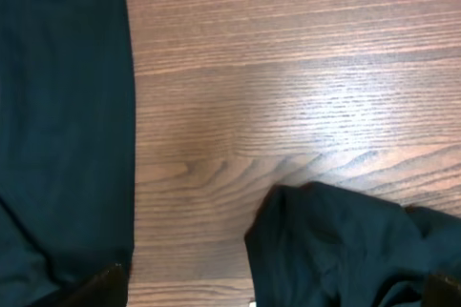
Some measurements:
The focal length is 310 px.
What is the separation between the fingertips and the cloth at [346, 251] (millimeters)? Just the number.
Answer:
233
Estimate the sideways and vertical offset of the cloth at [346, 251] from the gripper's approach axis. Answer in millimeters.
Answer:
right: 71, down: 137
